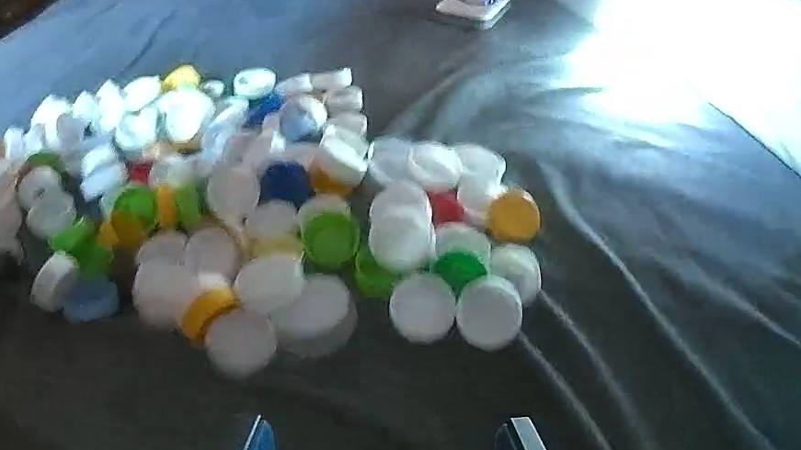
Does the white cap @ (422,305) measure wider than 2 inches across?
no

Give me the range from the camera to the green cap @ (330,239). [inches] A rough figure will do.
12 inches from the camera.

